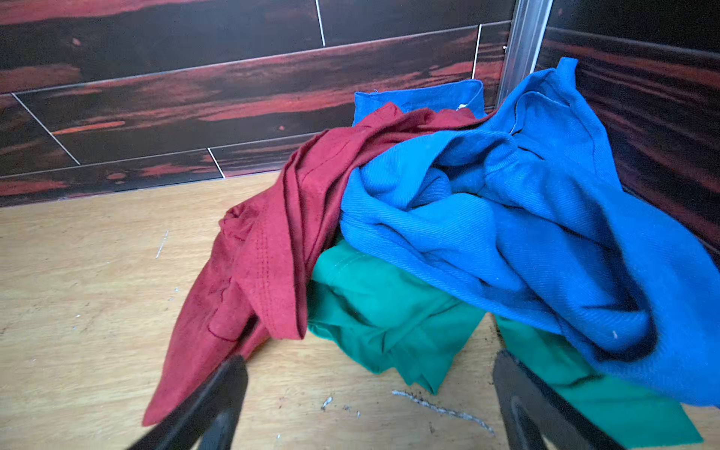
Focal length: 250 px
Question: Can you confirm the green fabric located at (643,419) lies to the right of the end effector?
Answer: yes

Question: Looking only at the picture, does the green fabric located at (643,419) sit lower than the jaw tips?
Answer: yes

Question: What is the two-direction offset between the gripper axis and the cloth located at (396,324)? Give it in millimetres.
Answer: 23mm right, 46mm down

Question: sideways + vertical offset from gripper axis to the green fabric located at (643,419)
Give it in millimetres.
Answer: 161mm right, 72mm down

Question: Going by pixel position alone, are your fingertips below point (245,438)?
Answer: no

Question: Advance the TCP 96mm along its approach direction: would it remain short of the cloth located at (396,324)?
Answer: no

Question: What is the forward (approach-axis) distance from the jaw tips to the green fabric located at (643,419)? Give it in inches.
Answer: 0.7in

